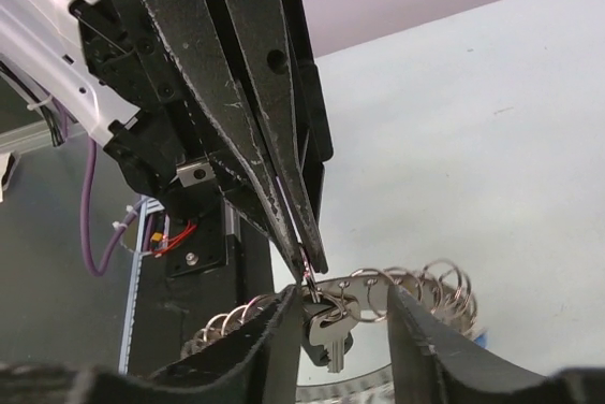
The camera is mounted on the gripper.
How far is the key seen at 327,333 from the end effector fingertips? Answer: 0.034 metres
